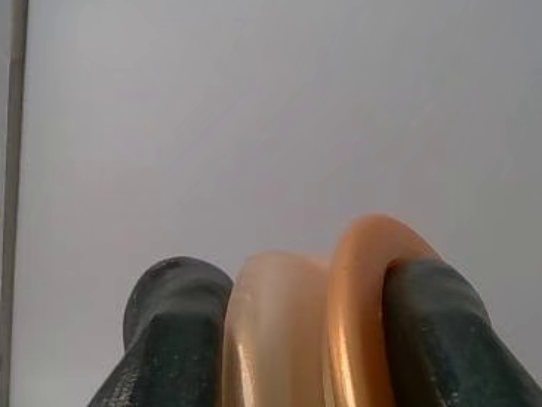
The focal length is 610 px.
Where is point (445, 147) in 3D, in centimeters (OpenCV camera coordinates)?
(8.4, -2.7, 29.5)

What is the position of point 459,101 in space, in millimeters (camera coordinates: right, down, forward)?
(88, -47, 286)

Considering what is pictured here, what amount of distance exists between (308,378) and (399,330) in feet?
0.043

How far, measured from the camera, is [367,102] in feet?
1.052

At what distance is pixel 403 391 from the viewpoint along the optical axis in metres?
0.069

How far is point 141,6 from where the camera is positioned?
433 mm

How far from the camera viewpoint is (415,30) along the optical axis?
0.294 metres

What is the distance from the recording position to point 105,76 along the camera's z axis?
0.484m

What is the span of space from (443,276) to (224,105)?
32.5 cm

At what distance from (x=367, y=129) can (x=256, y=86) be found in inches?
3.30

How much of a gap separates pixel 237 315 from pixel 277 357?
0.010 meters

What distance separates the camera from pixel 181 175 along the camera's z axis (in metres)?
0.443

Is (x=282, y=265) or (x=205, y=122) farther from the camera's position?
(x=205, y=122)

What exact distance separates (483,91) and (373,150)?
0.067 metres

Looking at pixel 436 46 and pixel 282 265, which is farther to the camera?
pixel 436 46

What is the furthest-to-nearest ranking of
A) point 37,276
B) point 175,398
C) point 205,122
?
point 37,276, point 205,122, point 175,398

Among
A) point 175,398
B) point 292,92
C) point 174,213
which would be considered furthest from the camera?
point 174,213

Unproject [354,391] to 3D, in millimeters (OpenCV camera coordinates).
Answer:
(10, 22, 69)

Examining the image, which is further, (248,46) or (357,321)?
(248,46)

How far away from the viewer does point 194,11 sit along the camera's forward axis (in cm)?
39.7

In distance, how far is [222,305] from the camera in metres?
0.089

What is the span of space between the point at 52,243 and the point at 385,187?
16.58 inches

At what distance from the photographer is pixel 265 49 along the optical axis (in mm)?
362
